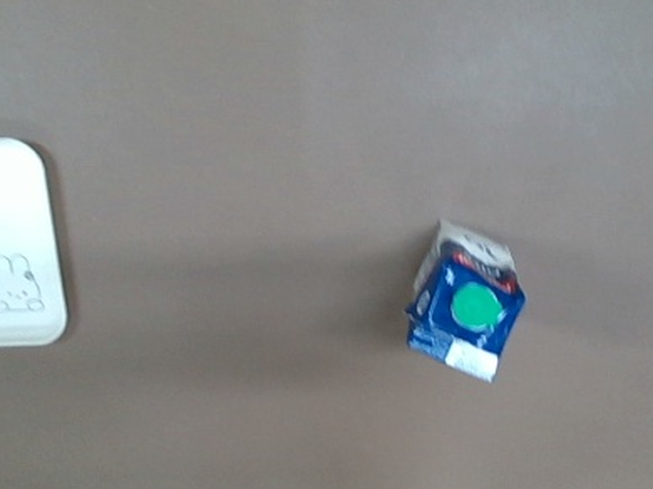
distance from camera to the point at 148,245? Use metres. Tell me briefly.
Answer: The point at 148,245 appears at a camera distance of 0.703 metres.
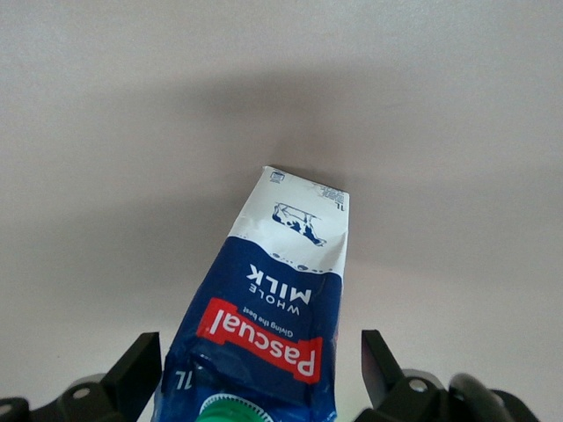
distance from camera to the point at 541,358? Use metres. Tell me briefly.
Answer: The point at 541,358 appears at a camera distance of 0.338 metres.
